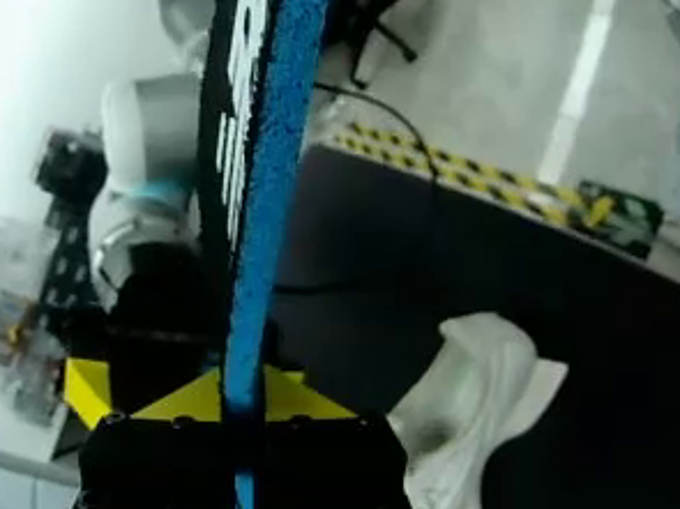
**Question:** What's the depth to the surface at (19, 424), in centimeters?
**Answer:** About 294.9 centimeters

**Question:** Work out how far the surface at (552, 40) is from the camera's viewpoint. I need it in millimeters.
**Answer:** About 1448 millimeters

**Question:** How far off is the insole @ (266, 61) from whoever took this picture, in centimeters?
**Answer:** About 6.3 centimeters

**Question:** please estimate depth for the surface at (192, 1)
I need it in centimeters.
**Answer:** About 44.5 centimeters

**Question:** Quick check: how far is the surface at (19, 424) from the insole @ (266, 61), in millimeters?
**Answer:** About 3959 millimeters

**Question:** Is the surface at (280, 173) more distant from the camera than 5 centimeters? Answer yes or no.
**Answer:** Yes

